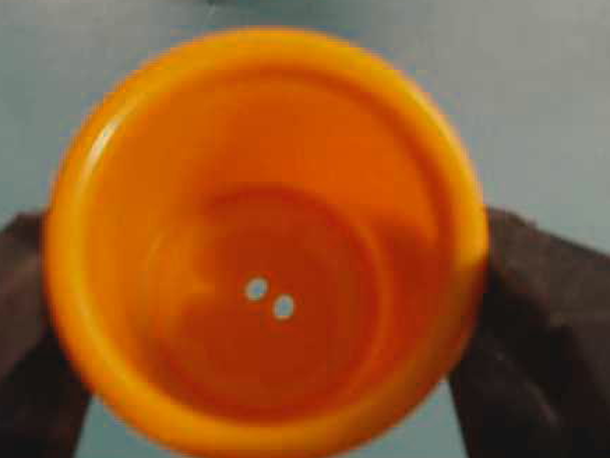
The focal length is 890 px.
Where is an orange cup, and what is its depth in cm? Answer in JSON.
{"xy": [265, 245], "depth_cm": 15.5}
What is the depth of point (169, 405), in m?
0.11
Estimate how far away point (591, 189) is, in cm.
38.6
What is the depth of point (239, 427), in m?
0.11
